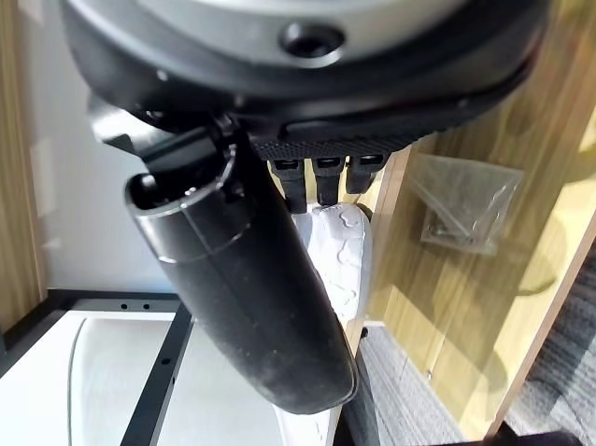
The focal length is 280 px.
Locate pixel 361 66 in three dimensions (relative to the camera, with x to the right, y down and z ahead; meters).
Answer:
(0.010, -0.025, 0.046)

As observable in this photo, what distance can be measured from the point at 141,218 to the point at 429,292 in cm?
42.5

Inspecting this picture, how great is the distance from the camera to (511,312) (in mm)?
262

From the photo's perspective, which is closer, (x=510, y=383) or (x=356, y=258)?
(x=356, y=258)

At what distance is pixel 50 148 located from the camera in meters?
0.400

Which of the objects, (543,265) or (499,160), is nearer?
(543,265)

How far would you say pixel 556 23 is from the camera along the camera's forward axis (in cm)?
22.1

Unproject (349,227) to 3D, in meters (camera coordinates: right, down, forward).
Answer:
(0.031, 0.002, 0.166)

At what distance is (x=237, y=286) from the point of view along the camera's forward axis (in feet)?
0.229

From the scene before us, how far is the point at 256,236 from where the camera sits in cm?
6.8

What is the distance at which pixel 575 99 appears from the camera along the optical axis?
0.214 m

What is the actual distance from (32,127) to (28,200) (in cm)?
10.0

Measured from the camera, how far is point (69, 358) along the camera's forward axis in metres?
0.588

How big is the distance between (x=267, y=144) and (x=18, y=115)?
18.82 inches

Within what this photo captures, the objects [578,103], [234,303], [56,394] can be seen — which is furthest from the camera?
[56,394]

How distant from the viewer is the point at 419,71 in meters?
0.047

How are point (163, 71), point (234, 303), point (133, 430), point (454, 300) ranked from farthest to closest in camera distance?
point (454, 300) > point (133, 430) > point (234, 303) > point (163, 71)

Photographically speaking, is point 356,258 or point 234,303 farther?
point 356,258

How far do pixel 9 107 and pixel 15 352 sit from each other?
30.6 centimetres

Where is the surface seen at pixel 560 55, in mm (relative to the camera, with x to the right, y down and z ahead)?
(208, -133, 224)

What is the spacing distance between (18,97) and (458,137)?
56.7 cm

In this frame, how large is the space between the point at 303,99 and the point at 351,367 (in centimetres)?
9.9

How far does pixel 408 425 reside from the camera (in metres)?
0.511
